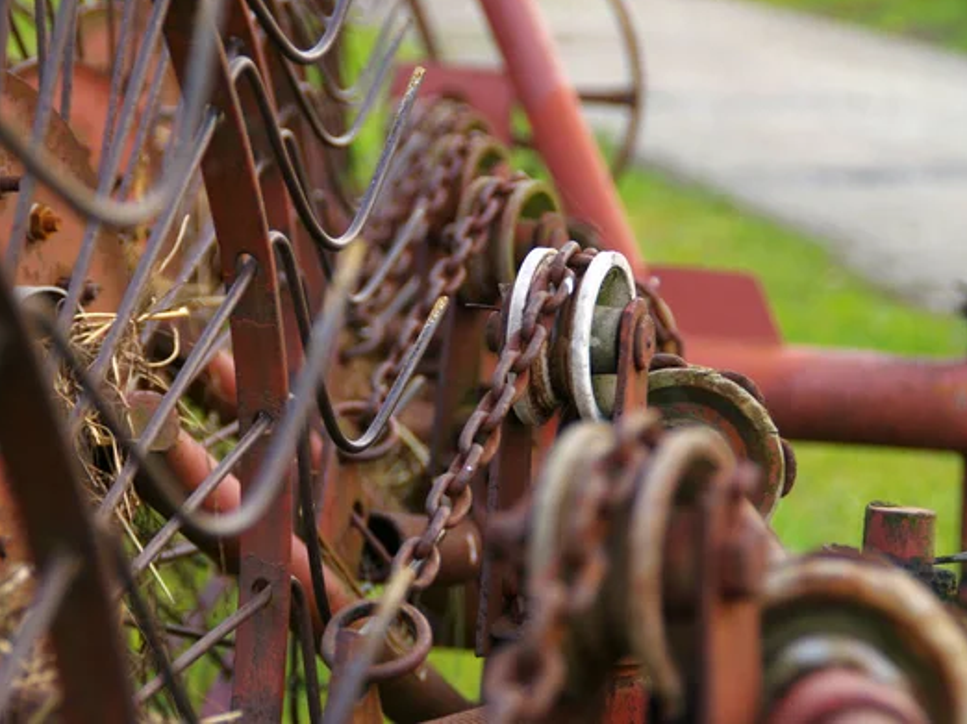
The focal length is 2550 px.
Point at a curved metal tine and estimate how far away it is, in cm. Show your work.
Location: (284, 432)
Endpoints: (139, 469), (358, 276)
Size in pixels = √((358 − 139)² + (469 − 276)²) = 292 px
Real size ≈ 16.5 cm
Distance = focal length × real size ÷ size in pixels = 2550 × 16.5 ÷ 292 = 144.1 cm
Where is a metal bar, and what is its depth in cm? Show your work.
Location: (145, 262)
Endpoints: (75, 413), (215, 117)
Size in pixels = √((215 − 75)² + (413 − 117)²) = 327 px
Real size ≈ 22.8 cm
Distance = focal length × real size ÷ size in pixels = 2550 × 22.8 ÷ 327 = 177.8 cm
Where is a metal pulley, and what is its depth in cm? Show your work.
Location: (584, 339)
Endpoints: (578, 413), (597, 254)
Size in pixels = √((597 − 578)² + (413 − 254)²) = 160 px
Real size ≈ 10.9 cm
Distance = focal length × real size ÷ size in pixels = 2550 × 10.9 ÷ 160 = 173.7 cm
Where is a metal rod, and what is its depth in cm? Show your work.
Location: (178, 384)
Endpoints: (99, 513), (252, 260)
Size in pixels = √((252 − 99)² + (513 − 260)²) = 296 px
Real size ≈ 20.9 cm
Distance = focal length × real size ÷ size in pixels = 2550 × 20.9 ÷ 296 = 180.1 cm
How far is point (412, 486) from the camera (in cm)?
258.8
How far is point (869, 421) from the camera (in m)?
2.67
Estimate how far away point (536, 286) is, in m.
1.73
